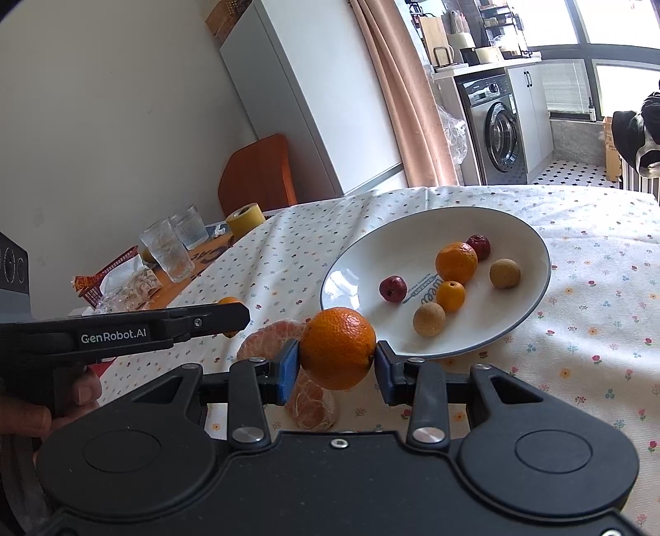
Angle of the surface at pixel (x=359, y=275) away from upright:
49 deg
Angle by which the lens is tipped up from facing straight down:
61 deg
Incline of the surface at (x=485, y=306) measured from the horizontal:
4 deg
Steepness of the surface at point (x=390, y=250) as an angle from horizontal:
40 deg
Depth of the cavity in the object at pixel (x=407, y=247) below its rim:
33 mm
